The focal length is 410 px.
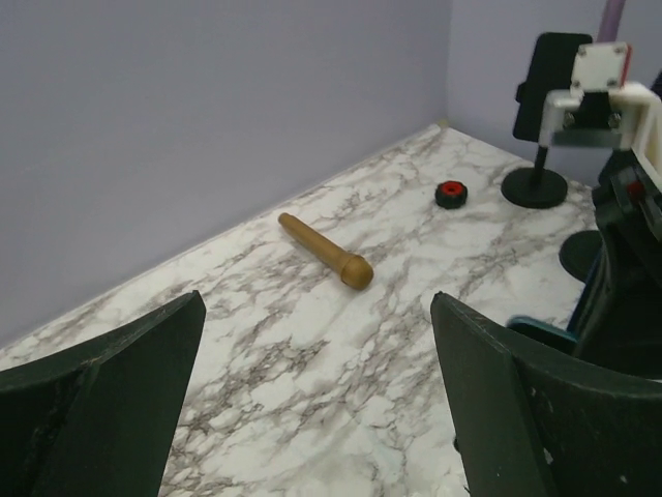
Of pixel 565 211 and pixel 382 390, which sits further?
pixel 565 211

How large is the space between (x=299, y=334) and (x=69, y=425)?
51.3cm

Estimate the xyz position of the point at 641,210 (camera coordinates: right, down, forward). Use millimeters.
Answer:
(145, -20, 188)

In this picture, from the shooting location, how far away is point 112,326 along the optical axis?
641 mm

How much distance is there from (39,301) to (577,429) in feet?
2.566

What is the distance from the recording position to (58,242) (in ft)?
2.033

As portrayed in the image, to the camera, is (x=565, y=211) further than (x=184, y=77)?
Yes

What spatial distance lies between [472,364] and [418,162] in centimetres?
79.9

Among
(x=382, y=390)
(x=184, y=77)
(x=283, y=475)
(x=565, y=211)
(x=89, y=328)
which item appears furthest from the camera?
(x=565, y=211)

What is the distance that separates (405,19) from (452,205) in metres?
0.379

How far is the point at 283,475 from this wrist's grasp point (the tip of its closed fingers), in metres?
0.378

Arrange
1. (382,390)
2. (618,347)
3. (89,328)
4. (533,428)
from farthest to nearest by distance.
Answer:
(89,328)
(382,390)
(618,347)
(533,428)

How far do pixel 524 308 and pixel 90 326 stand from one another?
2.184 ft

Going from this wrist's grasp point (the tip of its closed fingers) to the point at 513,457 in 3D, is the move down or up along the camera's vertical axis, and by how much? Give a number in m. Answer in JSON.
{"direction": "down", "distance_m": 0.024}

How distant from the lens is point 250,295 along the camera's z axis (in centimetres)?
65.0

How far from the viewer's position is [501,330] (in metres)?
0.105

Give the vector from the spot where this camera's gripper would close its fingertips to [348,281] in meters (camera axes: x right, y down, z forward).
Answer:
(0.028, 0.023, 0.459)

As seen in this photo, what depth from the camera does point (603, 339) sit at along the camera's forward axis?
0.759 ft

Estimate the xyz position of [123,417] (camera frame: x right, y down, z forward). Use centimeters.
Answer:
(-5.0, 3.9, 9.4)

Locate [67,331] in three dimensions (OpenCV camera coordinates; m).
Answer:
(-0.429, 0.126, 0.647)

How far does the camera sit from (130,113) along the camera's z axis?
0.587m

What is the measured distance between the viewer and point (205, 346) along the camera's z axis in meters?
0.588

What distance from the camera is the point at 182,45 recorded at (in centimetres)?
58.1

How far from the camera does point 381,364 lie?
529 millimetres

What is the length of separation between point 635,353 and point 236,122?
63.6cm

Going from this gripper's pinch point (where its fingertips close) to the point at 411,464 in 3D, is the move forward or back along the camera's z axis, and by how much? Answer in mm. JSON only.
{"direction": "forward", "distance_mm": 288}
